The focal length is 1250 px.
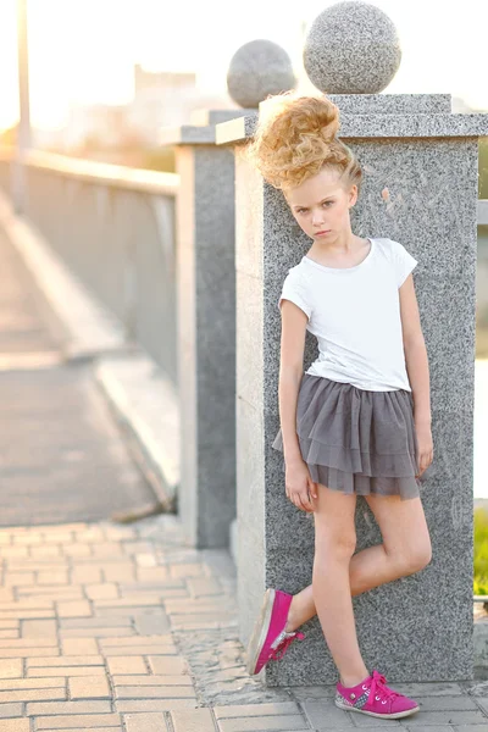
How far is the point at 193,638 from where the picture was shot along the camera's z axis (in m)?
4.39

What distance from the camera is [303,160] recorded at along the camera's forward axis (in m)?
3.37

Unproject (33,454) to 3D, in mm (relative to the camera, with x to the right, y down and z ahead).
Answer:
(-1260, 529, 7488)

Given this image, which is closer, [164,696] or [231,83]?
[164,696]

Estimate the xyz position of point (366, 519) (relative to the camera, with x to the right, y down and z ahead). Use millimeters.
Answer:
(371, 463, 3781)

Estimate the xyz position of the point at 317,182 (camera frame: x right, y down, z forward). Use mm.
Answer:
(202, -502, 3418)

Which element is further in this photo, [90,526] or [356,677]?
[90,526]

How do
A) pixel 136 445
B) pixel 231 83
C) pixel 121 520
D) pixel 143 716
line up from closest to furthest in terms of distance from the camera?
1. pixel 143 716
2. pixel 231 83
3. pixel 121 520
4. pixel 136 445

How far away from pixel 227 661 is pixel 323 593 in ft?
2.14

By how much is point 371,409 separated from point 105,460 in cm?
410

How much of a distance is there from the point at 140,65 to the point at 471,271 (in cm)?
516

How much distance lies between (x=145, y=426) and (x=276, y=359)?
3817mm

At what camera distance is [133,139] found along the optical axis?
79.0 ft

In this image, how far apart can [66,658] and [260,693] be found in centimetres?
71

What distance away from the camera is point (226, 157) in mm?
5355

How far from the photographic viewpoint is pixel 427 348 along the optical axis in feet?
12.4

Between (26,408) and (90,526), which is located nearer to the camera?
(90,526)

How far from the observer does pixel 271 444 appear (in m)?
3.78

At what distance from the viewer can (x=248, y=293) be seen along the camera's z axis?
3.99 m

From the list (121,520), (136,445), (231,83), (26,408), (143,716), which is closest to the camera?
(143,716)

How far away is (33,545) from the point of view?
5.62 metres

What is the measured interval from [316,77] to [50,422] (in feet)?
16.6

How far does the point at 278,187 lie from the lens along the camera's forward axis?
3.56 meters
